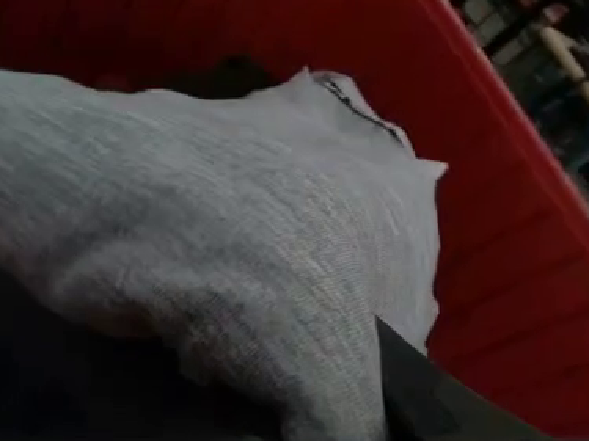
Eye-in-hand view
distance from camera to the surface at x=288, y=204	0.079m
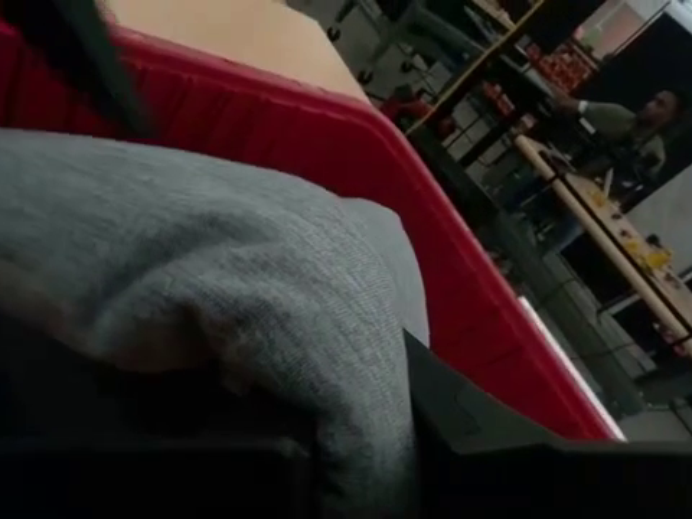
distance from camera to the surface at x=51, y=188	0.083m
